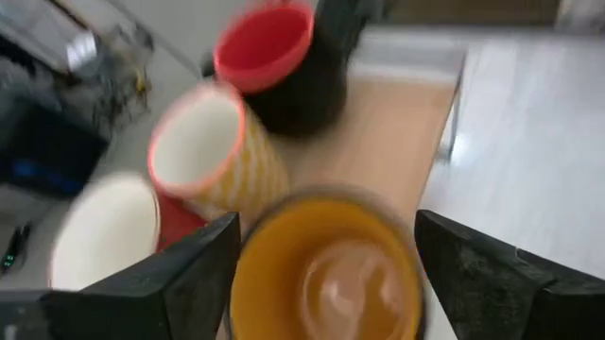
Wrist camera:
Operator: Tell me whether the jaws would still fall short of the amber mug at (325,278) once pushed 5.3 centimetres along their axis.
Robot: yes
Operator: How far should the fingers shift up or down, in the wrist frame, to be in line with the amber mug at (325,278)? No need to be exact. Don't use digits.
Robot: eleven centimetres down
